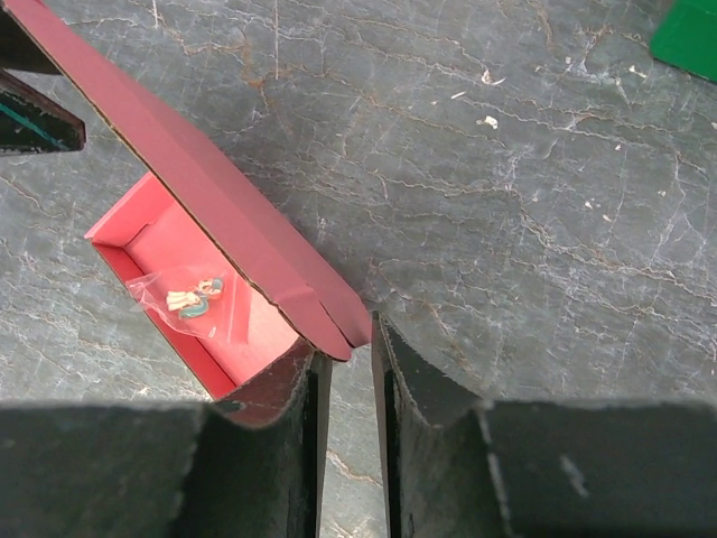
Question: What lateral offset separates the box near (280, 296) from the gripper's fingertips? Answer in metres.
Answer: left: 0.02 metres

